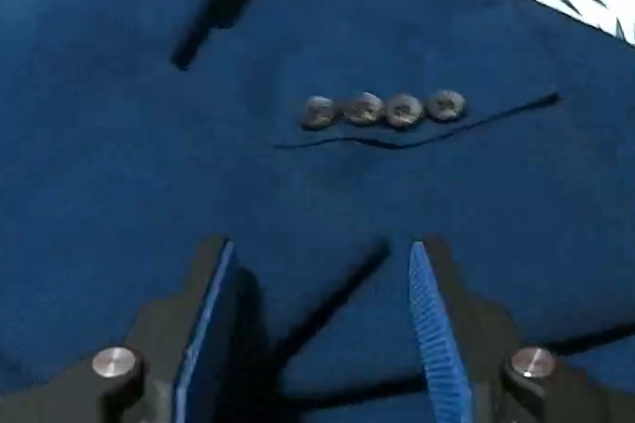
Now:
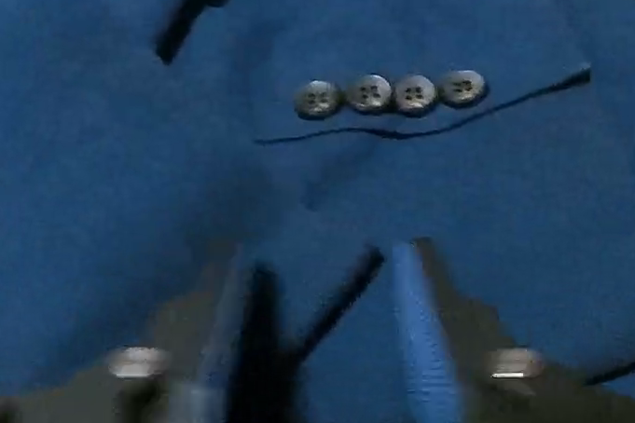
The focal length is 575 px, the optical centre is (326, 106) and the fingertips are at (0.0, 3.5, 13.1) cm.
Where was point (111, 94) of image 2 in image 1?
[132, 104]
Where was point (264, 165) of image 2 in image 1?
[273, 168]
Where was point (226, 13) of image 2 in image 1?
[234, 35]
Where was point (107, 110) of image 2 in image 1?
[129, 118]
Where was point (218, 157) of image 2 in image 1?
[233, 161]
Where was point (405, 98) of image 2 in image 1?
[395, 114]
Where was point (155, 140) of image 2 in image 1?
[175, 145]
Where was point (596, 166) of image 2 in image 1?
[567, 174]
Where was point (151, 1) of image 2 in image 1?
[165, 21]
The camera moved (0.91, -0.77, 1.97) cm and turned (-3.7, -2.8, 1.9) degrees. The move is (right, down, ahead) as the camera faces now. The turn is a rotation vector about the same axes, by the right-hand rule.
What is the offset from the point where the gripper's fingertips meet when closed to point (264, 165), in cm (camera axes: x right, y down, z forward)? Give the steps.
In image 1: (273, 168)
Lens distortion: small
With the camera's turn undone = (273, 168) rotated by (3.7, 2.8, -1.9) degrees = (303, 132)
Parallax in x = 303 - 264 = 39 px
Pixels from centre = 303 - 326 = -23 px
Depth = (focal length * move right - pixels from centre * move ahead) / parallax = (575 * 0.91 - (-23) * 1.97) / 39 = (523.25 - (-45.31)) / 39 = 568.56 / 39 = 14.6 cm
Right of the camera = (x - centre x) * depth / focal length = (264 - 326) * 14.6 / 575 = -1.6 cm
Down from the camera = (y - centre y) * depth / focal length = (165 - 106) * 14.6 / 575 = 1.5 cm
Offset = (right, down, depth) - fingertips = (-1.6, 1.5, 14.6) - (0.0, 3.5, 13.1) = (-1.6, -2.0, 1.5) cm
Would the fingertips close on that exact spot? no
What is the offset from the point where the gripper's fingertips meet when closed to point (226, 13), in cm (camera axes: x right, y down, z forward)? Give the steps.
In image 1: (234, 35)
Lens distortion: small
With the camera's turn undone = (234, 35) rotated by (3.7, 2.8, -1.9) degrees = (259, 0)
Parallax in x = 259 - 226 = 33 px
Pixels from centre = 259 - 326 = -67 px
Depth = (focal length * move right - pixels from centre * move ahead) / parallax = (575 * 0.91 - (-67) * 1.97) / 33 = (523.25 - (-131.99)) / 33 = 655.24 / 33 = 19.9 cm
Right of the camera = (x - centre x) * depth / focal length = (226 - 326) * 19.9 / 575 = -3.5 cm
Down from the camera = (y - centre y) * depth / focal length = (13 - 106) * 19.9 / 575 = -3.2 cm
Offset = (right, down, depth) - fingertips = (-3.5, -3.2, 19.9) - (0.0, 3.5, 13.1) = (-3.5, -6.7, 6.8) cm
Would the fingertips close on that exact spot? no
